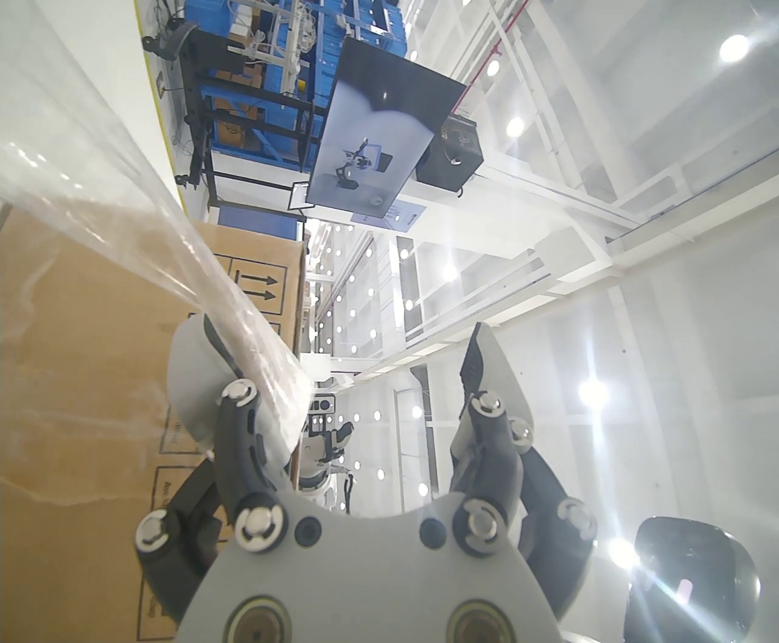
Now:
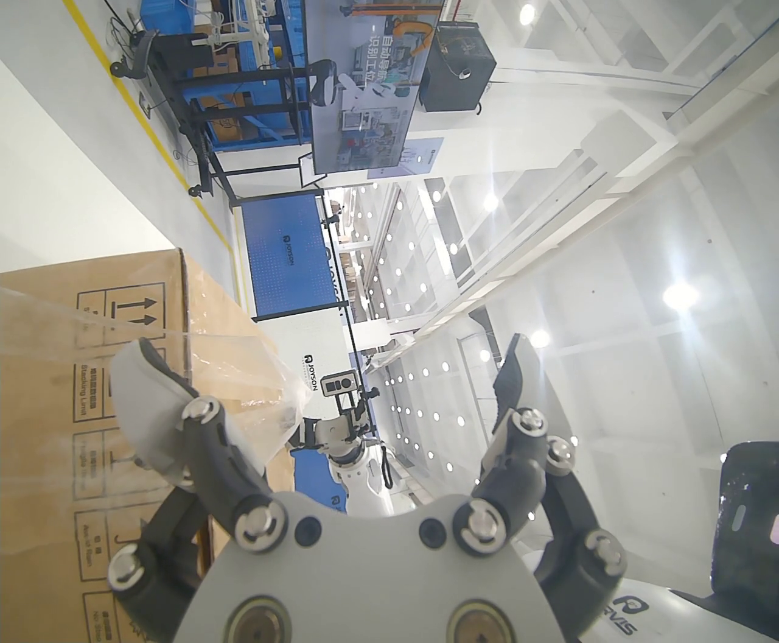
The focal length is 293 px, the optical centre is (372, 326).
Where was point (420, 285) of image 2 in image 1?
[371, 330]
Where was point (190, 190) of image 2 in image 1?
[176, 177]
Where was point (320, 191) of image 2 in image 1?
[303, 218]
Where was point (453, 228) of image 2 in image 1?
[412, 286]
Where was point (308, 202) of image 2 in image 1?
[288, 224]
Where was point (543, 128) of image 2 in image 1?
[507, 225]
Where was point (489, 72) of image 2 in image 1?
[475, 166]
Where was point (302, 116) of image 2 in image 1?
[309, 148]
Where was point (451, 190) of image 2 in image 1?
[418, 253]
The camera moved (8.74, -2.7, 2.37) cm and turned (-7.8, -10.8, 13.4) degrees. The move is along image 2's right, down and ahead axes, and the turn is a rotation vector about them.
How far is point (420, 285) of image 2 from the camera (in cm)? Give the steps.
Match in image 1: (371, 330)
Lens distortion: small
Without the rotation = (371, 330) rotated by (7.8, 10.8, -13.4) degrees = (423, 283)
Parallax in x = 423 − 420 = 3 px, too small to triangulate
Depth by eye ≈ 598.0 cm
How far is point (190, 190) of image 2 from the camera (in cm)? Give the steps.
Match in image 1: (176, 177)
Lens distortion: too large to triangulate
Depth by eye ≈ 223.4 cm
